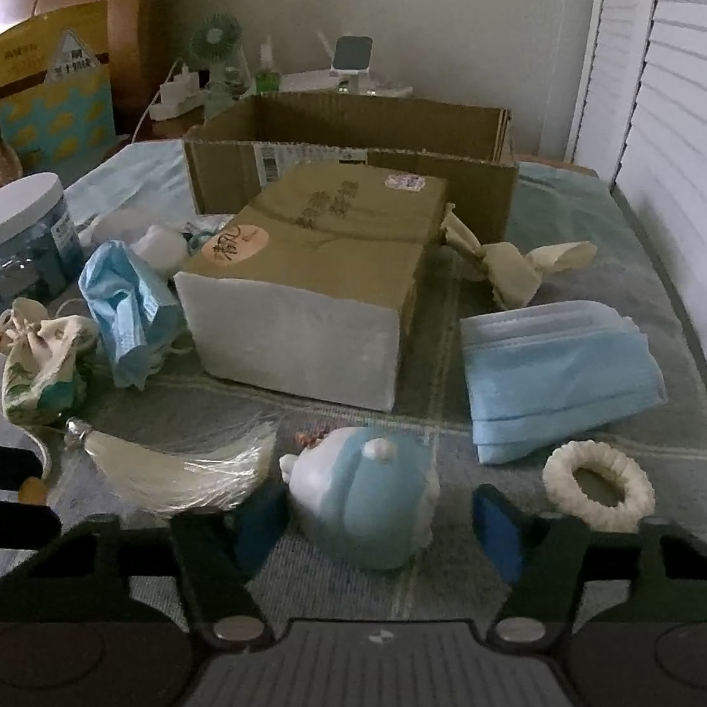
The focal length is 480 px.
the blue plush toy grasp width: 2 inches
the cardboard box located at x=249, y=144 z distance from camera: 11 inches
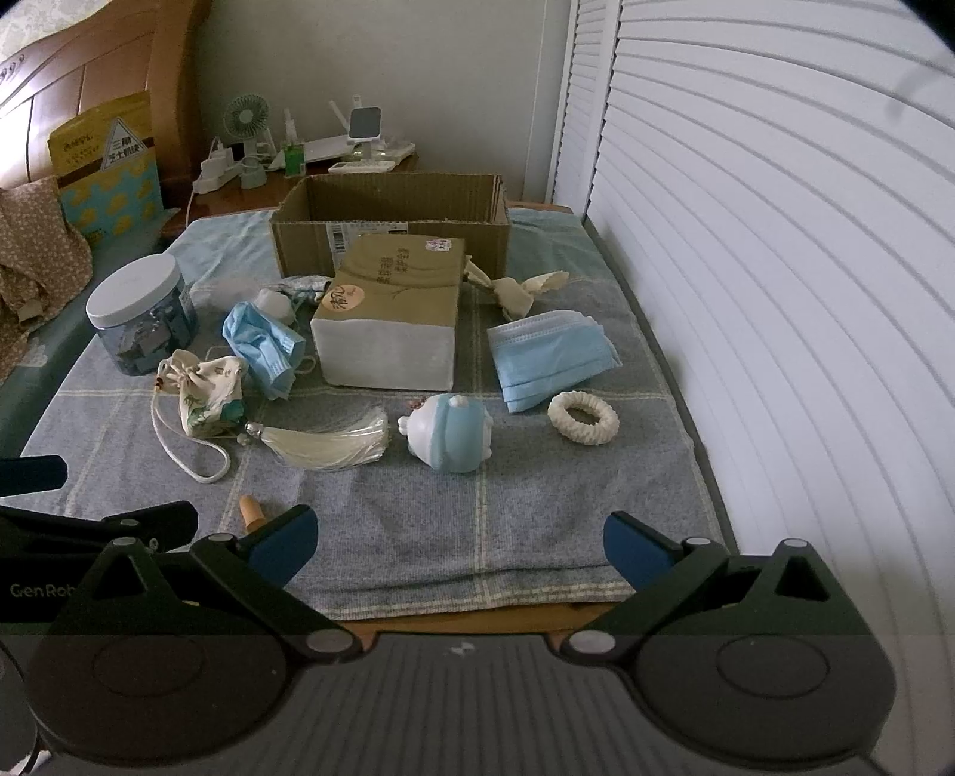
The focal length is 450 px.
the cream hair scrunchie located at x=604, y=429 grasp width: 2 inches
the cream hair scrunchie located at x=604, y=429 z distance from camera: 11 inches
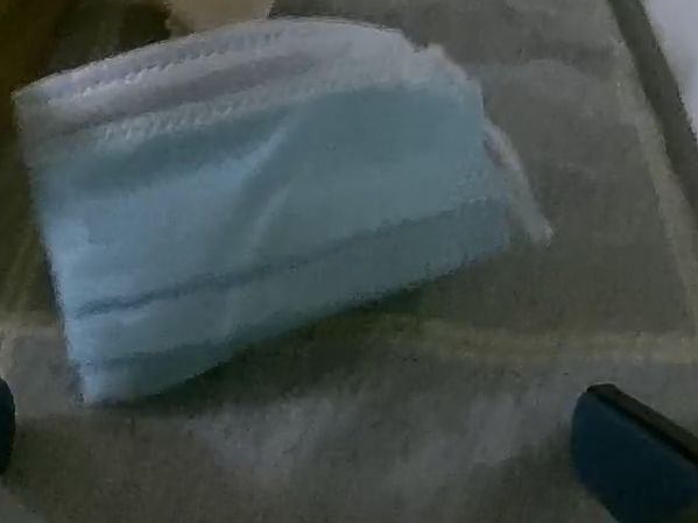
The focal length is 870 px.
the blue face mask grasp width: 2 inches
the blue face mask z distance from camera: 6 inches
